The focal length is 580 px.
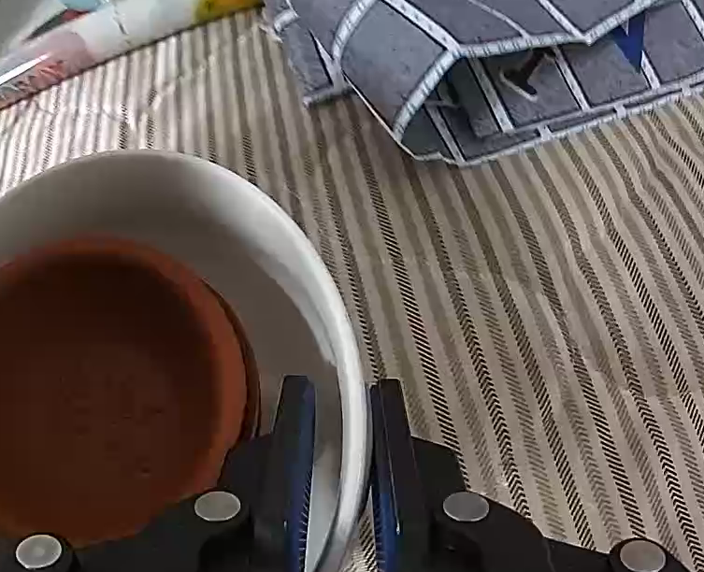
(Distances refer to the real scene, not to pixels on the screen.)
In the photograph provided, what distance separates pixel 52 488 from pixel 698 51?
286 millimetres

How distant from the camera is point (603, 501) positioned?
0.507ft

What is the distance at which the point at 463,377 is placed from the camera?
0.18 metres

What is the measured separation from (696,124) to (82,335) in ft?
0.79

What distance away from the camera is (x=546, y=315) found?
0.19 metres

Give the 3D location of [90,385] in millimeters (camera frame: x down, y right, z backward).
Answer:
(24, -60, -121)

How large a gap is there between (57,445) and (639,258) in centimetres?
19.0

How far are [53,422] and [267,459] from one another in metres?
0.06

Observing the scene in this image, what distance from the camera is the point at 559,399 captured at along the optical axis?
6.77 inches

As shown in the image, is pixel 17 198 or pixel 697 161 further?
pixel 697 161

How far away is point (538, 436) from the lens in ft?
0.55

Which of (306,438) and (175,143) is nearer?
(306,438)

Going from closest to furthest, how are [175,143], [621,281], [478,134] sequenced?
[621,281]
[478,134]
[175,143]

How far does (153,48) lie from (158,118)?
0.06m

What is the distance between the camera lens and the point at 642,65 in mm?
215

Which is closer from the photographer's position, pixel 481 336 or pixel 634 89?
pixel 481 336

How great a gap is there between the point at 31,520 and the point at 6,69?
280 mm

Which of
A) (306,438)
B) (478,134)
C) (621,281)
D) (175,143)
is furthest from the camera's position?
(175,143)

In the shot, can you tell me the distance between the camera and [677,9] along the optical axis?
210 millimetres

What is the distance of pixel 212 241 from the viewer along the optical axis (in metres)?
0.13

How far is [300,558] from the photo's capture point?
0.07 metres

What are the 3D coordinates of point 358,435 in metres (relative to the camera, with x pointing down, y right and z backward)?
(0.024, 0.001, -0.091)

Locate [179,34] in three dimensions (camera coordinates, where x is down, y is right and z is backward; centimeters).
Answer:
(-14.0, -9.7, -29.0)
